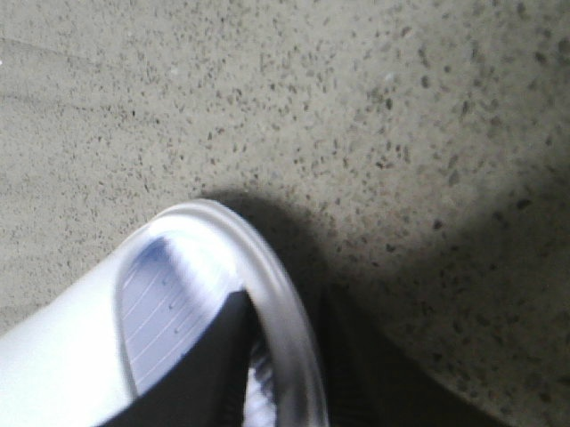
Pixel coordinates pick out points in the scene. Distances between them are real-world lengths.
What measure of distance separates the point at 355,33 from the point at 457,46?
0.030 metres

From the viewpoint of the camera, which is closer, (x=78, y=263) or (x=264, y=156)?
(x=264, y=156)

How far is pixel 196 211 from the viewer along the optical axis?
14.4 centimetres

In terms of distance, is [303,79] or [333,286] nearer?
[333,286]

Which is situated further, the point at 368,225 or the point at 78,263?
the point at 78,263

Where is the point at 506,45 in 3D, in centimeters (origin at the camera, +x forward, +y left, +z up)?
(10.0, -4.9, 3.6)

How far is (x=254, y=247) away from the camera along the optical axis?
0.401 feet

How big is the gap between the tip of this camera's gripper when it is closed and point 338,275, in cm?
2.1

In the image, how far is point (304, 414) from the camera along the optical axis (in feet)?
0.343

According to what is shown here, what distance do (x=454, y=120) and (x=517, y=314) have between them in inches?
1.85

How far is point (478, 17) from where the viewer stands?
0.339 ft

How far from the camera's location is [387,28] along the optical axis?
0.387ft

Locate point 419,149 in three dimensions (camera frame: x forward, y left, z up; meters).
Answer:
(0.112, -0.034, 0.014)

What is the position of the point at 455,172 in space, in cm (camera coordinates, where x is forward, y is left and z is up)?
(10.7, -4.1, 0.8)

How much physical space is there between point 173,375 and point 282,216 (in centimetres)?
7.3

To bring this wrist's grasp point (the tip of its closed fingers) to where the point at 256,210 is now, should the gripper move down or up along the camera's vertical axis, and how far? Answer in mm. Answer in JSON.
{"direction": "up", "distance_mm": 30}

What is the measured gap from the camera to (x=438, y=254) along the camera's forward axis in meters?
0.110

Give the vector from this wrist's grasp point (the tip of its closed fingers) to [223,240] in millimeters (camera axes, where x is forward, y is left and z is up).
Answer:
(11, 20, 21)

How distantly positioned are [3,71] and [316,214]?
0.281 m

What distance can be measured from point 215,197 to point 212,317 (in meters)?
0.046

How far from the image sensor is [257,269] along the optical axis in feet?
0.386

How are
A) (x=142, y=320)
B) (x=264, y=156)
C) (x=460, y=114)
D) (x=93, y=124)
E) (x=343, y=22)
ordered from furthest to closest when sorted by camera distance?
1. (x=93, y=124)
2. (x=142, y=320)
3. (x=264, y=156)
4. (x=343, y=22)
5. (x=460, y=114)

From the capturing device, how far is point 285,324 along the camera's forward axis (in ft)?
0.368

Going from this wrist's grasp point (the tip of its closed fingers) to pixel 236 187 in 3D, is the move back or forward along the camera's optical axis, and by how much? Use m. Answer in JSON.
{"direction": "forward", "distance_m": 0.039}

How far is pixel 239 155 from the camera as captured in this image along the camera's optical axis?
15.5 centimetres

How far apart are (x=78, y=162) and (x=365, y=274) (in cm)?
17.7

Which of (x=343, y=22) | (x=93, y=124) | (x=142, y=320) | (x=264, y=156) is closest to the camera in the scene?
(x=343, y=22)
